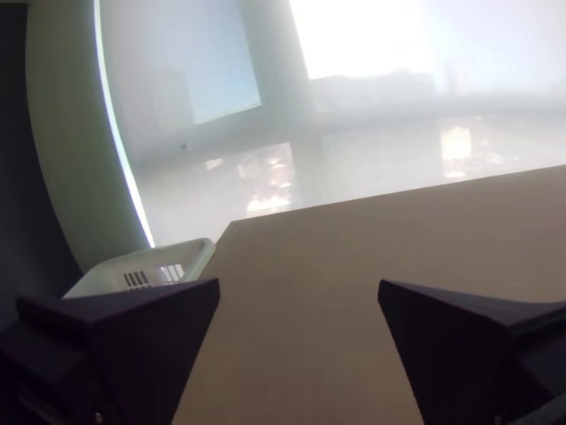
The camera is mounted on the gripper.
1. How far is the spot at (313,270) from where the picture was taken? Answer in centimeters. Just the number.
32.3
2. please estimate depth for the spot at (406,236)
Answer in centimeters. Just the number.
33.9
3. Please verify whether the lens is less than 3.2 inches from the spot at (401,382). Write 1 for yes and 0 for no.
0
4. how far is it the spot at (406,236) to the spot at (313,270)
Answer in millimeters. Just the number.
136
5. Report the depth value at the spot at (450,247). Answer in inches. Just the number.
11.3
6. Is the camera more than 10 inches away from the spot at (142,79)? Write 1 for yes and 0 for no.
1
